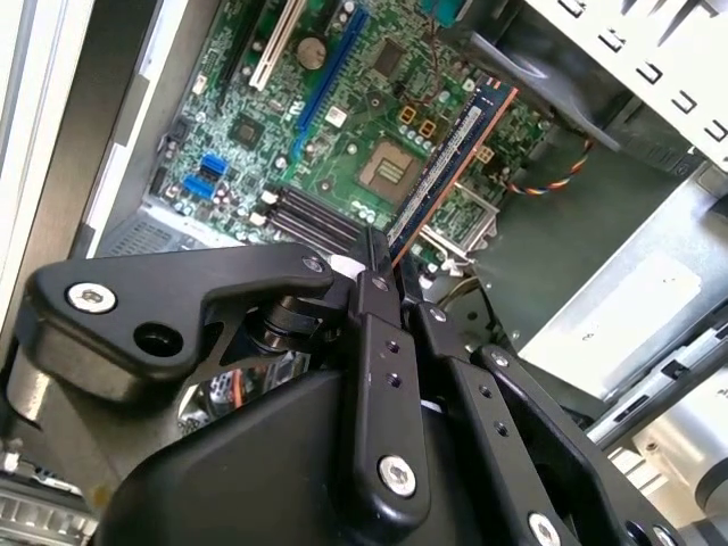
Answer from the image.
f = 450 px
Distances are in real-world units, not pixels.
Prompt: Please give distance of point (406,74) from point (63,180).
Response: 232 millimeters.

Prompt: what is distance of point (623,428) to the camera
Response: 291 millimeters.

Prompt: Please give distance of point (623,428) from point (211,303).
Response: 305 millimeters.

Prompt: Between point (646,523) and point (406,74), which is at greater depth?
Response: Point (406,74).

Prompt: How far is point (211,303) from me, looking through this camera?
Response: 81 millimeters.

